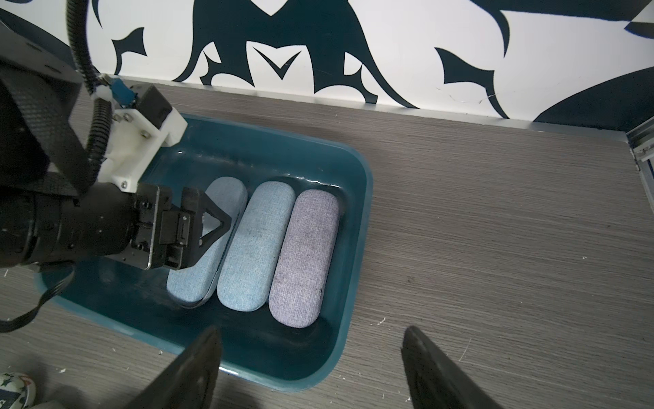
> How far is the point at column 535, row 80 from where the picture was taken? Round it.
about 34 cm
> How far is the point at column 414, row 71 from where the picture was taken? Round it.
about 36 cm
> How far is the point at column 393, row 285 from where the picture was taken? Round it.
about 29 cm
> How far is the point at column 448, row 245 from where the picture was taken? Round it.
about 30 cm
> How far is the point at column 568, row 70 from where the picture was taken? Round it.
about 32 cm
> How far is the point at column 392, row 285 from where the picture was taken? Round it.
about 29 cm
